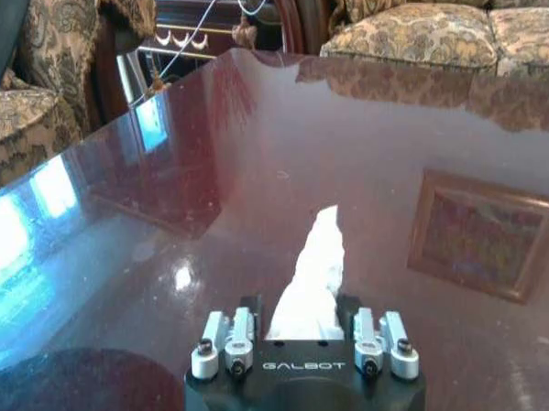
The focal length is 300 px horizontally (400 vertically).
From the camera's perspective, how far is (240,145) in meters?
0.404

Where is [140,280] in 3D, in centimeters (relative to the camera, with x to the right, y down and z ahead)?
(-11.4, 4.8, 25.4)

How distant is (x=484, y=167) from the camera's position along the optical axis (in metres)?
0.340

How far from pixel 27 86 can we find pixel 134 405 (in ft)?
2.908

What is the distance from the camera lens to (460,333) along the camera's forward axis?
0.203 m

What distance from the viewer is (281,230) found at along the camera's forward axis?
0.286 m

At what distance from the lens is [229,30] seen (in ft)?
4.078

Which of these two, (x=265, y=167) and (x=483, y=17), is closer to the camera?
(x=265, y=167)

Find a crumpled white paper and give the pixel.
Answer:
(312, 282)

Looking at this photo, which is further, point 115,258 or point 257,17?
point 257,17

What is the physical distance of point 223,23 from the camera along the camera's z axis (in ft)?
4.092

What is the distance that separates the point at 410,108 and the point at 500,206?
20.1 cm

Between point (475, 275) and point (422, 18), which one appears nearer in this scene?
point (475, 275)

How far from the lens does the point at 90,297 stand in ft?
0.799

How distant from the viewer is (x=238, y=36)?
1.154 meters

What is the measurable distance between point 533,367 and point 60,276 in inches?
14.26

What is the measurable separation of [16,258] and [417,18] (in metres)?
1.158

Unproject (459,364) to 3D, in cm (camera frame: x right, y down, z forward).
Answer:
(12.0, 7.8, 18.9)
